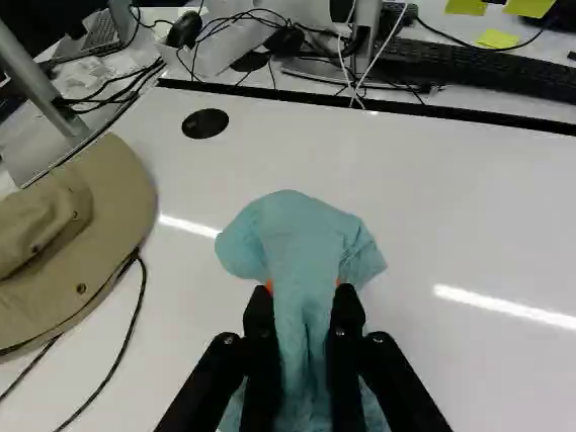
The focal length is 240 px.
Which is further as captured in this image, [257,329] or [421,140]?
[421,140]

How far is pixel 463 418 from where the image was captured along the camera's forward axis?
7.42 inches

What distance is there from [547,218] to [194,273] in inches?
18.00

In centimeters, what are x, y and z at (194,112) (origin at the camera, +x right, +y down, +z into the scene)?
(-17.4, -19.3, 48.3)

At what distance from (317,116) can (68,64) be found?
80.3 cm

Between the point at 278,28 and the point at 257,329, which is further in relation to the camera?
the point at 278,28

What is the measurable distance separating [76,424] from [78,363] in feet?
0.183

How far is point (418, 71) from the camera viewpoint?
1.529ft

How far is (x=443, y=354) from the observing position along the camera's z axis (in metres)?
0.218

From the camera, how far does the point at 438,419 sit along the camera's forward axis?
7.9cm

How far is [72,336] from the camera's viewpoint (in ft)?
0.860

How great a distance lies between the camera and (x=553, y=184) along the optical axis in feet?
1.061

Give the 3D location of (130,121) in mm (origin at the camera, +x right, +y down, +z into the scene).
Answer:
(-299, -177, 488)

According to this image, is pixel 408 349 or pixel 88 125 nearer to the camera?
pixel 408 349

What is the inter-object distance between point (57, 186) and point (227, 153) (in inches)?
8.67

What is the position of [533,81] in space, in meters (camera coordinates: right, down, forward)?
(0.436, -0.239, 0.413)

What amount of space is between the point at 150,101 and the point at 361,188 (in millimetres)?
464

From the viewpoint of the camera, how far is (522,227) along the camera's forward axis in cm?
29.1

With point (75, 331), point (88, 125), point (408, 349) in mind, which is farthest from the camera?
point (88, 125)

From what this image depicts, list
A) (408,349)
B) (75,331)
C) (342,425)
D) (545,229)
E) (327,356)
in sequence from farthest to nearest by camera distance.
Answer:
(545,229) → (75,331) → (408,349) → (327,356) → (342,425)

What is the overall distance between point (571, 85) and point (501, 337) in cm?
48.6

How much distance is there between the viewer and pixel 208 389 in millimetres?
96

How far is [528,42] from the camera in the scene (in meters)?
0.533
